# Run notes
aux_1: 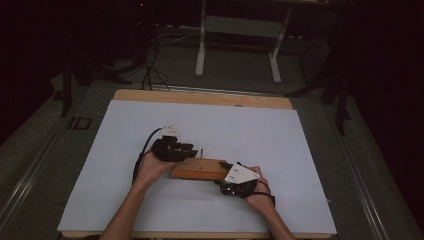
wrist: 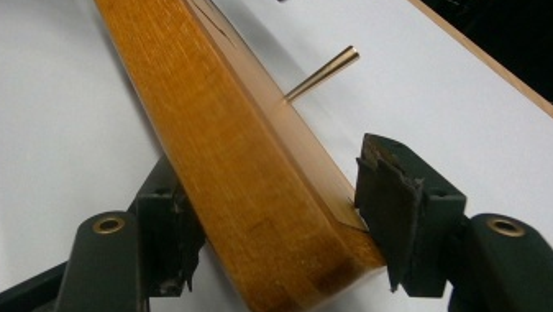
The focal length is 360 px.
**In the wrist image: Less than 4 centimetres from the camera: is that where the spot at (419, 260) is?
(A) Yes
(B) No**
B

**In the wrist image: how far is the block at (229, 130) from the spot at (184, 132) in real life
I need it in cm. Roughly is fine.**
1 centimetre

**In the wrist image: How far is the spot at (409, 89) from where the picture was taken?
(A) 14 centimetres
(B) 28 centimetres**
B

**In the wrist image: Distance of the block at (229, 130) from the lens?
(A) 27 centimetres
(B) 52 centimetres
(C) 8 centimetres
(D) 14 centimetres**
C

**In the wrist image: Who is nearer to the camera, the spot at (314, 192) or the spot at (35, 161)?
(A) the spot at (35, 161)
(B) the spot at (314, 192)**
B

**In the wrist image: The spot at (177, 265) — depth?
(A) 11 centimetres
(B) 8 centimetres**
B

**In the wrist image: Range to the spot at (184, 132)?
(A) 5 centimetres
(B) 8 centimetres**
B

